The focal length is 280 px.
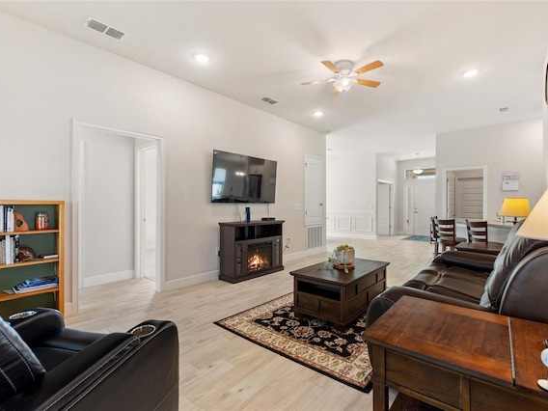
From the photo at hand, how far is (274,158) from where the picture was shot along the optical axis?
17.8 ft

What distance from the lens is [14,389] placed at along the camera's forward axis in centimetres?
77

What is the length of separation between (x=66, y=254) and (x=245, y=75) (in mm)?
3021

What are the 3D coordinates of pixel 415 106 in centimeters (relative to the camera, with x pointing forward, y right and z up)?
(491, 255, 178)

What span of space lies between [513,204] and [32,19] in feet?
20.6

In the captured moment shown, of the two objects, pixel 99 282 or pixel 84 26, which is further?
pixel 99 282

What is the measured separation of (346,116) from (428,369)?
5.19m

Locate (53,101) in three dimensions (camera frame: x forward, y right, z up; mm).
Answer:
(2976, -2258, 1067)

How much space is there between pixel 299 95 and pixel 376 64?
1.71m

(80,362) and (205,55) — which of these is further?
(205,55)

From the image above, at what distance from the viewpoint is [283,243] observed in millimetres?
5521

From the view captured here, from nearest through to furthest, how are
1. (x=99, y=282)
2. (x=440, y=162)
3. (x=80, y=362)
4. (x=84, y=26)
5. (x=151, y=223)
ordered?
(x=80, y=362)
(x=84, y=26)
(x=99, y=282)
(x=151, y=223)
(x=440, y=162)

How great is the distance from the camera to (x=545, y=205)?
0.94m

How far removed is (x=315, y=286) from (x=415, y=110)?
409cm

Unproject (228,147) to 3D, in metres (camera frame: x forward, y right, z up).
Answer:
(4.62, -0.74, 0.96)

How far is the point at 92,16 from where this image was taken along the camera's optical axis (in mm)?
2719

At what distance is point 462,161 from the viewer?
6.33 metres

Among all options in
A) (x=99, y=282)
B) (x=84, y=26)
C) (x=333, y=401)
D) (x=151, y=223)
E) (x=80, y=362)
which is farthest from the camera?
(x=151, y=223)

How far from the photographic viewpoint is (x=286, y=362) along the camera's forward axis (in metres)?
2.08

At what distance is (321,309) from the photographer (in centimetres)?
263

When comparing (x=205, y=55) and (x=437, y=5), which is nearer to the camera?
(x=437, y=5)

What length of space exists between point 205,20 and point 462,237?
19.5 ft

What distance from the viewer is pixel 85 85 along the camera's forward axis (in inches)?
125
